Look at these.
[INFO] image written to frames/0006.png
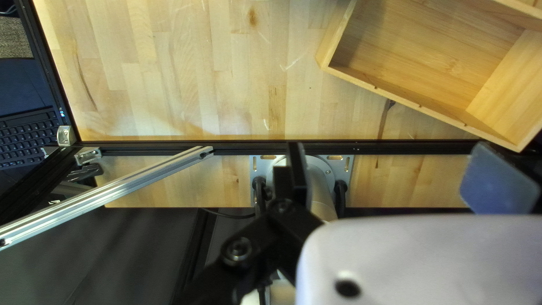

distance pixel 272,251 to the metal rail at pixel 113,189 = 0.371 m.
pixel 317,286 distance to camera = 0.073 m.
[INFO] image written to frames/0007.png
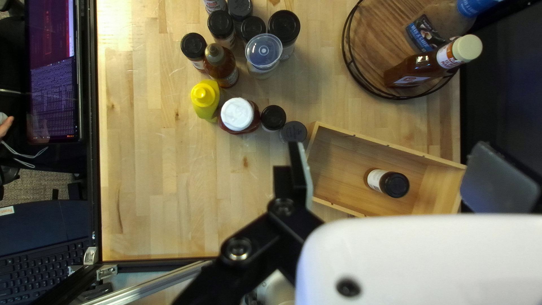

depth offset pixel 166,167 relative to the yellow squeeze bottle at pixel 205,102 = 0.140 m.
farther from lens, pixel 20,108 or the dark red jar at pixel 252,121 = Pixel 20,108.
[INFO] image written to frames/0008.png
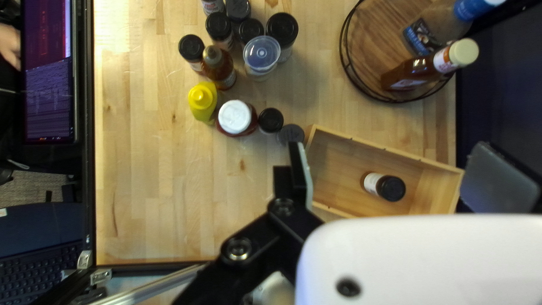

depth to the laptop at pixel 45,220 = 0.804 m.
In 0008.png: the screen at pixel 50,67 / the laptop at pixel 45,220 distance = 0.428 m.
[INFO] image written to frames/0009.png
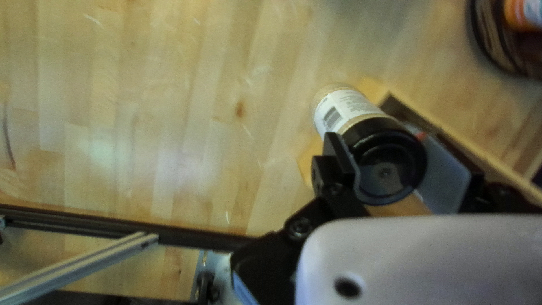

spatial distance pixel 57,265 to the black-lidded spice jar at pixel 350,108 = 0.362 m.
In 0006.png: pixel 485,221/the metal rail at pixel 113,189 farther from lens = The metal rail at pixel 113,189.
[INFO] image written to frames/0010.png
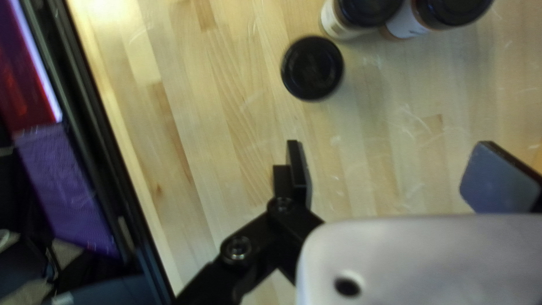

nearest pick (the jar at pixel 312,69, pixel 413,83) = The jar at pixel 312,69.
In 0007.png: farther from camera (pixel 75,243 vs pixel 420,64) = Pixel 75,243.
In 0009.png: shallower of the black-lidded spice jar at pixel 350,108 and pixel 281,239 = Pixel 281,239.
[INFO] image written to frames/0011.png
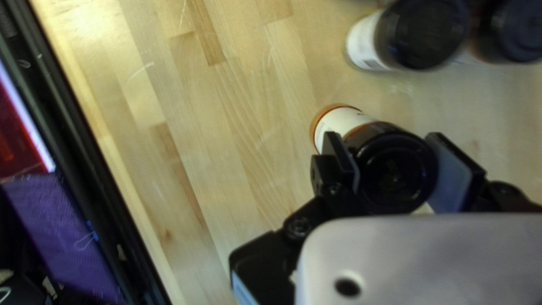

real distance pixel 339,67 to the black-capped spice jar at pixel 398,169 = 0.156 m.
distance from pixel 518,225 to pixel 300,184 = 0.219 m.
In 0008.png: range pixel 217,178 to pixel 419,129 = 0.444 m.
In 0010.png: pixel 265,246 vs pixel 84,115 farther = Pixel 84,115.
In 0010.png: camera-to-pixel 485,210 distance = 0.140 m.
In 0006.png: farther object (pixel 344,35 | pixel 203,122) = Pixel 203,122.
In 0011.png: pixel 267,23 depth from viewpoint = 0.259 m.
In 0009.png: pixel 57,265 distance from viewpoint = 0.335 m.
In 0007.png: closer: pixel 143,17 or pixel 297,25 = Pixel 297,25.
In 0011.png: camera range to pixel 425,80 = 0.272 m.
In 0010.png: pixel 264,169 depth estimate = 0.339 m.
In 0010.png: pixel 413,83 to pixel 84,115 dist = 0.358 m.
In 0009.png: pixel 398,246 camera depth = 0.081 m.
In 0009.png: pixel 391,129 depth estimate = 0.145 m.
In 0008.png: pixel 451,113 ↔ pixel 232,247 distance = 0.685 m.
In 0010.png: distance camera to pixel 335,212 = 0.348 m.
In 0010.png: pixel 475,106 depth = 0.312 m.
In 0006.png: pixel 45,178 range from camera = 0.433 m.
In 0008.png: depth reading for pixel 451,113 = 0.639 m.
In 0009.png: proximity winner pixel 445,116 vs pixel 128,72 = Pixel 128,72.
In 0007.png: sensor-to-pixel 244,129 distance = 0.485 m.
